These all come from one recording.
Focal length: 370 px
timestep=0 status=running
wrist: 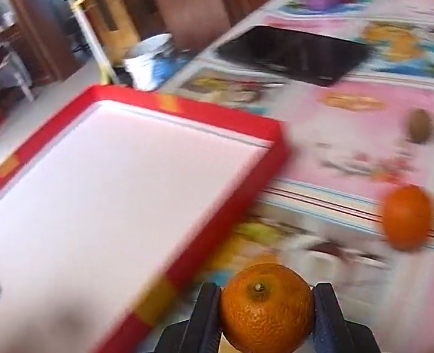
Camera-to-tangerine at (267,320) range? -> 101 mm.
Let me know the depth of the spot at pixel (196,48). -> 1751 mm.
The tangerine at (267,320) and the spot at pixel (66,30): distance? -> 4101 mm.
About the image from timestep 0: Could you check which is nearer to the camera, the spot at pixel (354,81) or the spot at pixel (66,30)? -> The spot at pixel (354,81).
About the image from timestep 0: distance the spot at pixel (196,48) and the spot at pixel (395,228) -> 1732 mm.
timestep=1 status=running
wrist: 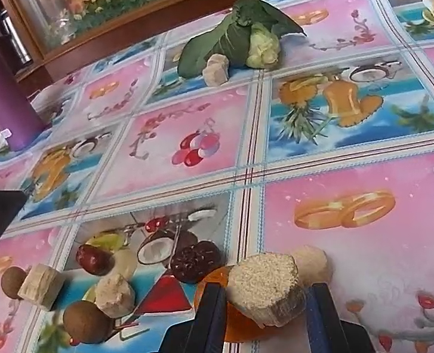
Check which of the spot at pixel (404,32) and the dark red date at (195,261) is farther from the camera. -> The spot at pixel (404,32).
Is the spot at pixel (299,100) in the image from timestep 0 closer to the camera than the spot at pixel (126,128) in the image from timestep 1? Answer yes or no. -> Yes.
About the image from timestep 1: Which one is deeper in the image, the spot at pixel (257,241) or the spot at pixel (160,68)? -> The spot at pixel (160,68).
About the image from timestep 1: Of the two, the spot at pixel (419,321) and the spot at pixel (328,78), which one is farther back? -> The spot at pixel (328,78).
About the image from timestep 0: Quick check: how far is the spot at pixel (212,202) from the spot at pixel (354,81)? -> 171 mm.
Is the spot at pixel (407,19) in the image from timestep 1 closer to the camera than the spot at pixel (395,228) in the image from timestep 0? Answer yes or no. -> No.
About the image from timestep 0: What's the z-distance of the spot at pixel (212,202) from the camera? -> 245 mm.
